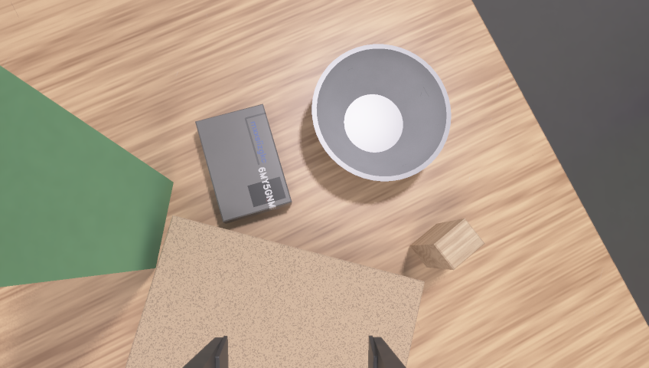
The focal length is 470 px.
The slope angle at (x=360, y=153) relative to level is 48 deg.
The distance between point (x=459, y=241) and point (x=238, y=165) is 14.9cm.
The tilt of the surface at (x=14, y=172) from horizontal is 90 deg.
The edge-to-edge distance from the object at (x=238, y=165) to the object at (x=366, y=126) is 3.1cm.
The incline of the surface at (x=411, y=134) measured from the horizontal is 48 deg.
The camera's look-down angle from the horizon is 80 deg.
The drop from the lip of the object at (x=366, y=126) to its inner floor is 2.9cm.
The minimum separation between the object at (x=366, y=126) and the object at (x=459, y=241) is 3.8cm.
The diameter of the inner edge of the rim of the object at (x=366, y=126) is 8.7cm.
